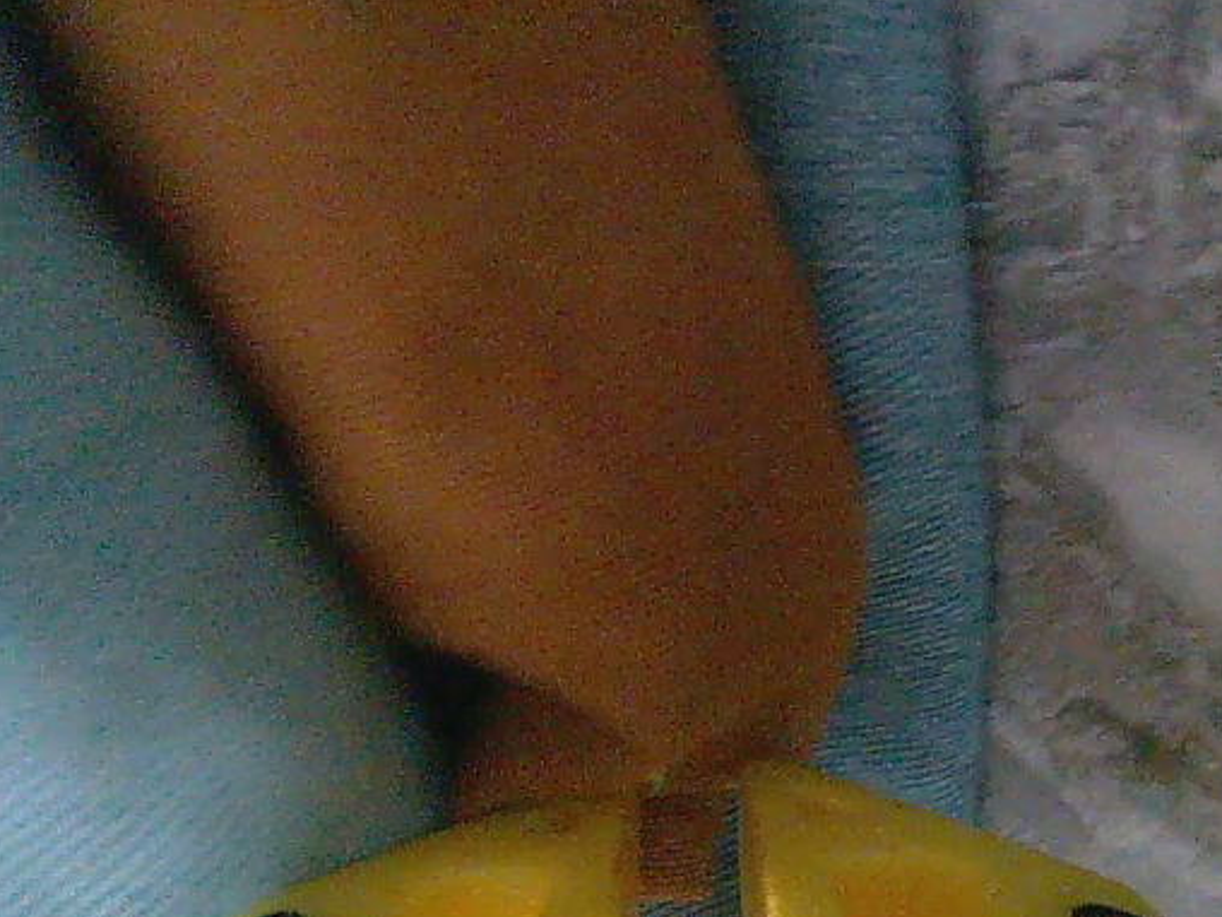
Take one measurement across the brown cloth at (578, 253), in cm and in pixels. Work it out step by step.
Real size ≈ 4.2 cm
Edge pixels: (251, 372), (762, 187)
Apparent size = √((762 - 251)² + (372 - 187)²) = 543 px
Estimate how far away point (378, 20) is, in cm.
6.3
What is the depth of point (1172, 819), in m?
0.084
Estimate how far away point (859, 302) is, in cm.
8.3
